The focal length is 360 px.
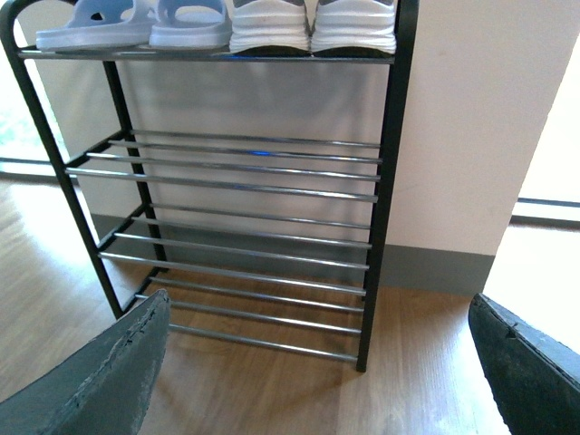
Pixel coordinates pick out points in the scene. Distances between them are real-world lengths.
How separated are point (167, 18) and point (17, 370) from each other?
0.736 meters

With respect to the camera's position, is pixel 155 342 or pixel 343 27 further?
pixel 343 27

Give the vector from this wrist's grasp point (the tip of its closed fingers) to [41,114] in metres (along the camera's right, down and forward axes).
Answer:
(-0.387, -0.186, 0.444)

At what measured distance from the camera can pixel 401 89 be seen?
42.0 cm

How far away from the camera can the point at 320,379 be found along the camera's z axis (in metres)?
0.699

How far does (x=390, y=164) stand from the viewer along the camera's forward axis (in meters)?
0.476

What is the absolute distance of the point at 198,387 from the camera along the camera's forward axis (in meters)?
0.700

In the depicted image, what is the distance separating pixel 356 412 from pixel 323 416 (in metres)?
0.060

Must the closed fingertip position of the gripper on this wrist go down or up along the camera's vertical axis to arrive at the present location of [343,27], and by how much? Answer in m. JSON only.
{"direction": "up", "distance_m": 0.232}

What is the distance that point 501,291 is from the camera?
89.8cm

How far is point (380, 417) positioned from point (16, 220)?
126.2 centimetres

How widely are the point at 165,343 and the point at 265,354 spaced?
0.704 m

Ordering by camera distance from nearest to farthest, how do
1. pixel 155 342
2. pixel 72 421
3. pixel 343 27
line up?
pixel 72 421 → pixel 155 342 → pixel 343 27

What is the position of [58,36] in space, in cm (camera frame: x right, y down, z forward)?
(-31.0, -24.8, 47.8)

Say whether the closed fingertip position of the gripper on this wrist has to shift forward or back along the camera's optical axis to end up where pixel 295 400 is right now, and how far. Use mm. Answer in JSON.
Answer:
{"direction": "forward", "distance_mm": 568}

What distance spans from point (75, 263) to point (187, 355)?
484mm

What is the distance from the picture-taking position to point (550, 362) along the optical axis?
71 millimetres

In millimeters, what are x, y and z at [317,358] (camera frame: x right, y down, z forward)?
(56, 280, 737)

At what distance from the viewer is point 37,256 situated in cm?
103.2

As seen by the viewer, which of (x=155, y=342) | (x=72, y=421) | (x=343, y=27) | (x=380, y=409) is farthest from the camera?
(x=380, y=409)

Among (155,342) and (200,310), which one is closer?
(155,342)

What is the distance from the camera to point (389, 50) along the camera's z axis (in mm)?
392

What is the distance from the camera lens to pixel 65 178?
0.599m

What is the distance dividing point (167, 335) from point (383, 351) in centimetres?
72.6

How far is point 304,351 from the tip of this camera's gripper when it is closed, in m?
0.687

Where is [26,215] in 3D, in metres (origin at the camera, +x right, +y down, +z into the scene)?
(-0.902, -0.022, 1.223)
